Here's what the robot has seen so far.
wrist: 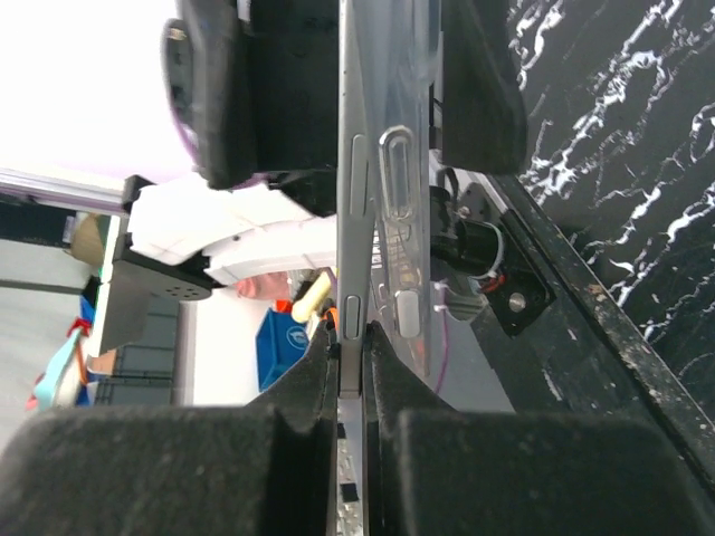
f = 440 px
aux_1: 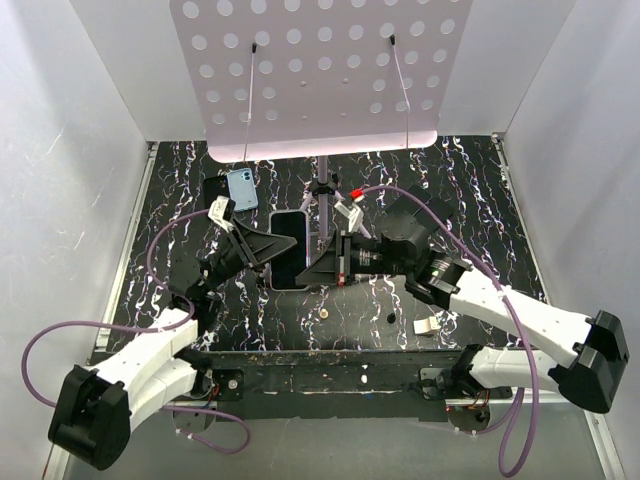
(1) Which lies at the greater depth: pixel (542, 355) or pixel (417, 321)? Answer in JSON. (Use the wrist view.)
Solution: {"value": "pixel (542, 355)"}
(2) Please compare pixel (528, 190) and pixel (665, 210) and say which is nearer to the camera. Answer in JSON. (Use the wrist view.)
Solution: {"value": "pixel (665, 210)"}
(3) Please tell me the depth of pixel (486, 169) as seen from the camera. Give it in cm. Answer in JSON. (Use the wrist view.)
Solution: {"value_cm": 11.7}
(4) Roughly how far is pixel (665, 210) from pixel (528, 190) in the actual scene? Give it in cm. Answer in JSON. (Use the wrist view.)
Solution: {"value_cm": 14.9}
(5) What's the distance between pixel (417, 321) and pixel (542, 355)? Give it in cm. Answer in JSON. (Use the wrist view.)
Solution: {"value_cm": 35.1}
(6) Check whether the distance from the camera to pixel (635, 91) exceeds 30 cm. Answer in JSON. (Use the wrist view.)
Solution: {"value": true}
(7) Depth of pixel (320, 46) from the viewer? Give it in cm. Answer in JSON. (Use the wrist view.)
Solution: {"value_cm": 16.1}
